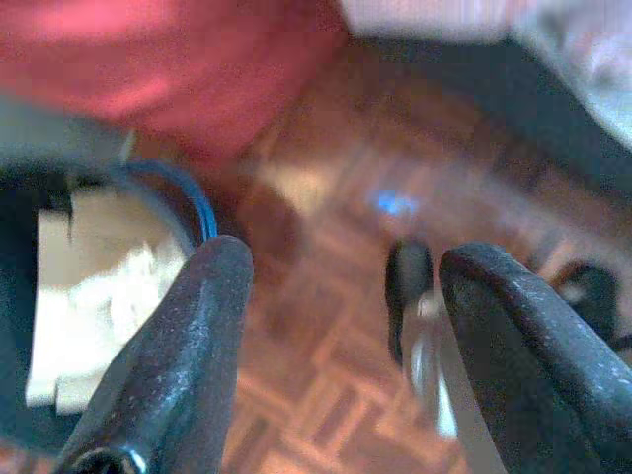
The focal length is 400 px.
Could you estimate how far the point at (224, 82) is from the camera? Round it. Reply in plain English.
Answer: Somewhere near 42 cm.
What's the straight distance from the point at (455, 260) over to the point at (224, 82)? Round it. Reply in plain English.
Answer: My estimate is 39 cm.
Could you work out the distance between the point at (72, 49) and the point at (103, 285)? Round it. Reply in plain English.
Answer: ~29 cm
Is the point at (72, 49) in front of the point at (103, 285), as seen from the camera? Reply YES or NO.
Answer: YES
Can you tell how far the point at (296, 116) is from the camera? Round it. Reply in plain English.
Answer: Roughly 63 cm.
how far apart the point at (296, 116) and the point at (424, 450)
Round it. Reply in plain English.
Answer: Somewhere around 59 cm.
